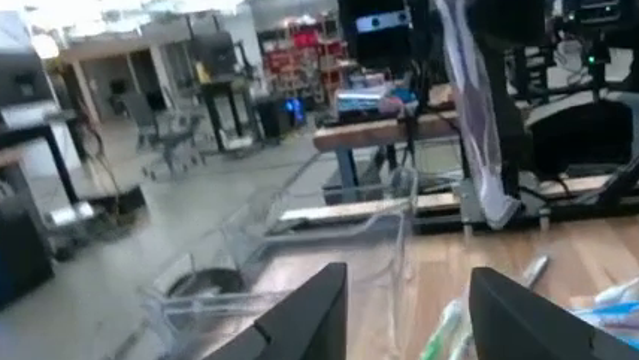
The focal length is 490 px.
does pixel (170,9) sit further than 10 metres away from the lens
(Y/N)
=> N
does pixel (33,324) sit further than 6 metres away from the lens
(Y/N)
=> N
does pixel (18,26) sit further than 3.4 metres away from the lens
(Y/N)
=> Y
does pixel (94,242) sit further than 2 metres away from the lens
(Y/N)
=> Y
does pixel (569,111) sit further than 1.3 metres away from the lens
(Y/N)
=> Y
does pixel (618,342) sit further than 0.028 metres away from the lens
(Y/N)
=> Y
